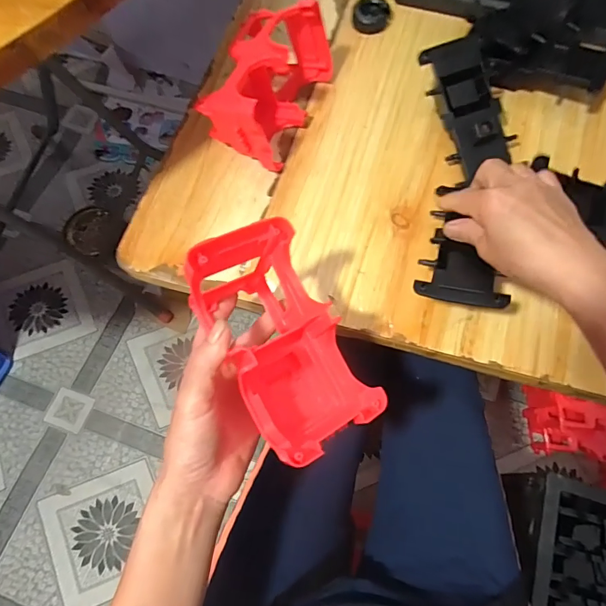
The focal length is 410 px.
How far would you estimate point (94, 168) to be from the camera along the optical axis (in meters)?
1.147

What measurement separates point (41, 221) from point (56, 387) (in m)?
0.506

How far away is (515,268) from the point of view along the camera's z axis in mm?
292

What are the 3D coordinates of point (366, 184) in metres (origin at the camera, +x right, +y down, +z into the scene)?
(0.066, -0.123, 0.436)

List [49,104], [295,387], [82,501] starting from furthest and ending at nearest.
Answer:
[49,104]
[82,501]
[295,387]

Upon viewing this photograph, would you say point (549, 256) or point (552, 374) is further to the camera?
point (552, 374)

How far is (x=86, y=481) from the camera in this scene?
2.765 ft

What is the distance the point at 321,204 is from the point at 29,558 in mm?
886

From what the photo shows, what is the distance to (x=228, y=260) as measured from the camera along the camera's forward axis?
0.299 meters

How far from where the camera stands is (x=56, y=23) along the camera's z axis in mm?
290

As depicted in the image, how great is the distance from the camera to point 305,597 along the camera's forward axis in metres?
0.356

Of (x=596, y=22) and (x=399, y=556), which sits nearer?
(x=399, y=556)

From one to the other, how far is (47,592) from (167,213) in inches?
31.01

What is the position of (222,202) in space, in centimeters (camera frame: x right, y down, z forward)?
(-8.4, -10.4, 44.0)

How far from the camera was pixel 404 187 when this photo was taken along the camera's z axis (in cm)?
43.2

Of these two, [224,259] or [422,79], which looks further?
[422,79]

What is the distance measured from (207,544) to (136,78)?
52.32 inches

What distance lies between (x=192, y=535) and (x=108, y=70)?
1.362m

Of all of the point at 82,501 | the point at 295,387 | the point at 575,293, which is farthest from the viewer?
the point at 82,501

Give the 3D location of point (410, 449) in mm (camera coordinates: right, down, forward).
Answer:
(116, 158, 438)

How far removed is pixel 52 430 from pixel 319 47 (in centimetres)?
88.8

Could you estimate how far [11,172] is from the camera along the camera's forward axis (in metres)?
1.126

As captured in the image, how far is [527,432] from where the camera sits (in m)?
0.823
